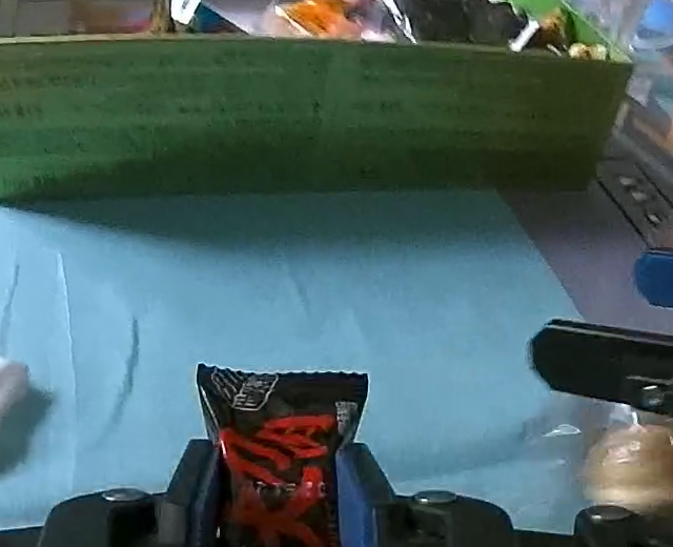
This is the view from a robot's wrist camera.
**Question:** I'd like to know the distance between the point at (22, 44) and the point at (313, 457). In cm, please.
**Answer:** 18.3

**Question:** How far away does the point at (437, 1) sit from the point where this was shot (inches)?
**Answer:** 13.1

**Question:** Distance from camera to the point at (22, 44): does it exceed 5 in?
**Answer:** yep

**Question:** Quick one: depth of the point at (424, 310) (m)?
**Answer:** 0.279

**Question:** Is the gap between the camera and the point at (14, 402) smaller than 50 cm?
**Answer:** yep

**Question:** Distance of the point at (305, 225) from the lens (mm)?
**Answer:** 306

